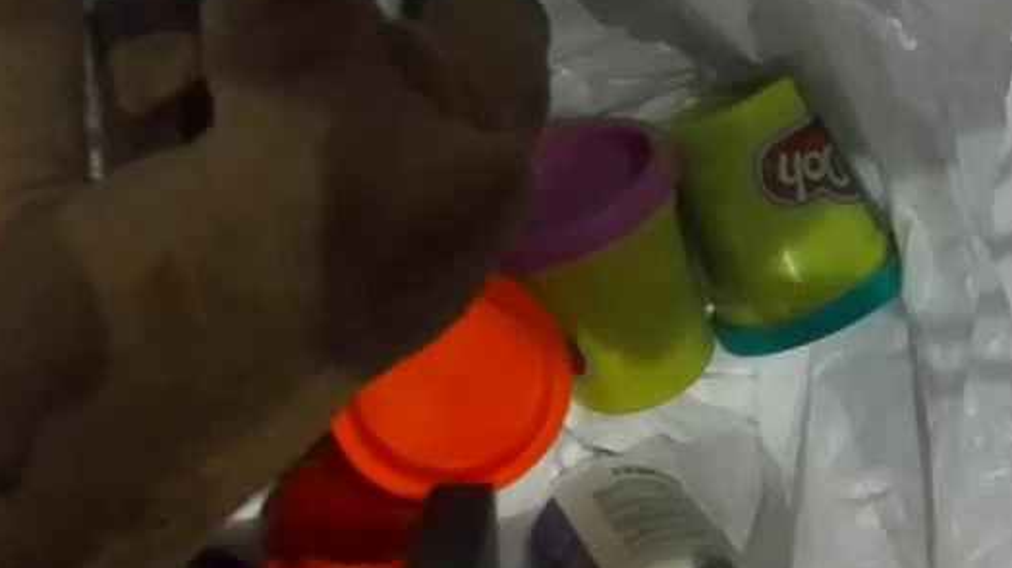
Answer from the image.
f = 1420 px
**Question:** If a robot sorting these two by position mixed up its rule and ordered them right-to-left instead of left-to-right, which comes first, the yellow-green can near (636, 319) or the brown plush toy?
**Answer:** the yellow-green can

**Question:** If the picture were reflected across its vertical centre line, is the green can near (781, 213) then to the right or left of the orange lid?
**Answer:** left

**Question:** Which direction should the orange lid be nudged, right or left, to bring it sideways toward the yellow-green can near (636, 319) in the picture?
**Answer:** right

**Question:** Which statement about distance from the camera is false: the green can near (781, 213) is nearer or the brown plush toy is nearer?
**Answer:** the green can is nearer

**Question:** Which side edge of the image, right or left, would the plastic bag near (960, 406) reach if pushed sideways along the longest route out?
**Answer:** left

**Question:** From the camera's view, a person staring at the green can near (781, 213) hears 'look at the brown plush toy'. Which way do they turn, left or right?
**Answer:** left

